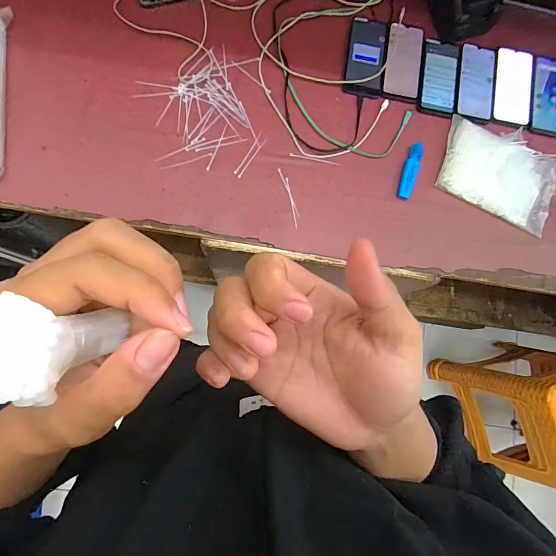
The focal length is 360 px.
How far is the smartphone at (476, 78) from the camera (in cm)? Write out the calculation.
Edges: (480, 47), (474, 120)
Real size across the line of sight ≈ 14.7 cm
Size in the image = √((480 - 474)² + (120 - 47)²) = 73 px
Distance = focal length · real size / size in the image = 360 · 14.7 / 73 = 72.5 cm
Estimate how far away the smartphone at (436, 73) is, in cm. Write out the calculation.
Edges: (442, 42), (436, 114)
Real size across the line of sight ≈ 14.4 cm
Size in the image = √((442 - 436)² + (114 - 42)²) = 72 px
Distance = focal length · real size / size in the image = 360 · 14.4 / 72 = 72.0 cm
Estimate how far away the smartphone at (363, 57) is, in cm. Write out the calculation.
Edges: (370, 19), (361, 95)
Real size across the line of sight ≈ 15.0 cm
Size in the image = √((370 - 361)² + (95 - 19)²) = 77 px
Distance = focal length · real size / size in the image = 360 · 15.0 / 77 = 70.1 cm
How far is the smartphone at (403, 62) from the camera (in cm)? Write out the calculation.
Edges: (407, 27), (399, 98)
Real size across the line of sight ≈ 14.3 cm
Size in the image = √((407 - 399)² + (98 - 27)²) = 71 px
Distance = focal length · real size / size in the image = 360 · 14.3 / 71 = 72.5 cm
